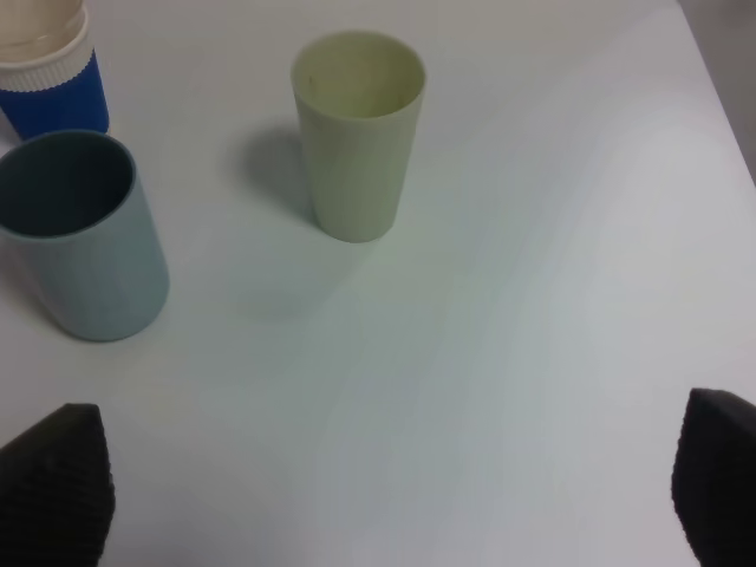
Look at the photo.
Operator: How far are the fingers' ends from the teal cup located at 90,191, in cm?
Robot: 32 cm
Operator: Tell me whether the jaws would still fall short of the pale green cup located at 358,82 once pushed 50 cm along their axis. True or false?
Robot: false
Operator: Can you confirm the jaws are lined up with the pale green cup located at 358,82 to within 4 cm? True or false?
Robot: true
